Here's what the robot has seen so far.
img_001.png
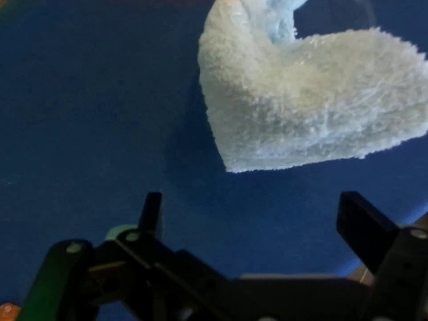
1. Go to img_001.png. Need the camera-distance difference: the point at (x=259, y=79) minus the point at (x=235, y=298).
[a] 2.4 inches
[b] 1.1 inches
a
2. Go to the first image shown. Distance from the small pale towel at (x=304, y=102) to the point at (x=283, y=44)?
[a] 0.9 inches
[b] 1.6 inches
b
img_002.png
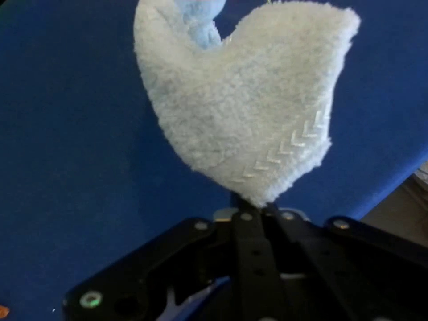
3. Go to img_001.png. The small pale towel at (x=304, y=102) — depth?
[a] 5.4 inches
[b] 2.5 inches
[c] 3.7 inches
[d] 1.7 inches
a
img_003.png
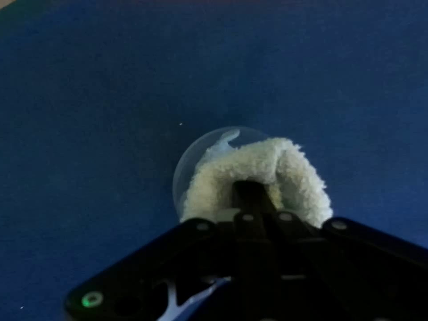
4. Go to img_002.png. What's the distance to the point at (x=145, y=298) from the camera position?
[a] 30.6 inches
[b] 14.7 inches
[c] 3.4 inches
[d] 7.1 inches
c
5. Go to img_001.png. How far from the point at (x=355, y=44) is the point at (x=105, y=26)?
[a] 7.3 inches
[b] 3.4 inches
a
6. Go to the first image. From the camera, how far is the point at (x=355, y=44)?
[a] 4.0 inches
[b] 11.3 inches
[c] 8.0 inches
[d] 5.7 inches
d
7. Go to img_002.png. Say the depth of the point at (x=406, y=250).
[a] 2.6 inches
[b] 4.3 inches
b
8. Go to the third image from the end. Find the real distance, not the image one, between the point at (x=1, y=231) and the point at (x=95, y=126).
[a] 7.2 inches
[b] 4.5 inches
b
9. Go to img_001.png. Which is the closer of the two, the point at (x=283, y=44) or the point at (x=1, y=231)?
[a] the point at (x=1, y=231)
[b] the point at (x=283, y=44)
b
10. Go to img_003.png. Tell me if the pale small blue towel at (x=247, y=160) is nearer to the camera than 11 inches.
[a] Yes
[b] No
a
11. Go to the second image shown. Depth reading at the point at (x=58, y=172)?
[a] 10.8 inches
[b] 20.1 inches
a
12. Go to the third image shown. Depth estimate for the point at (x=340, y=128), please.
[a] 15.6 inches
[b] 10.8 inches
b
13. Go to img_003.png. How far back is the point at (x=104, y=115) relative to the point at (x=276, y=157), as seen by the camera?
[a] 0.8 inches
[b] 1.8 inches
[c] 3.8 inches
c
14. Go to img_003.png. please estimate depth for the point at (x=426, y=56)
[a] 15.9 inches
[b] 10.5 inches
b
